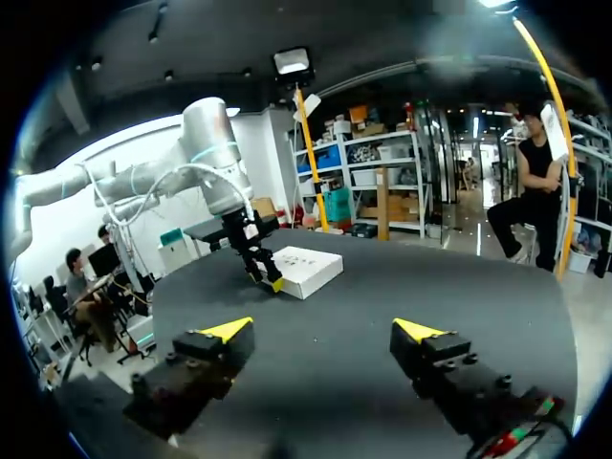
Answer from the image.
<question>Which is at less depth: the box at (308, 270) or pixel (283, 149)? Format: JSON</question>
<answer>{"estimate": "box at (308, 270)"}</answer>
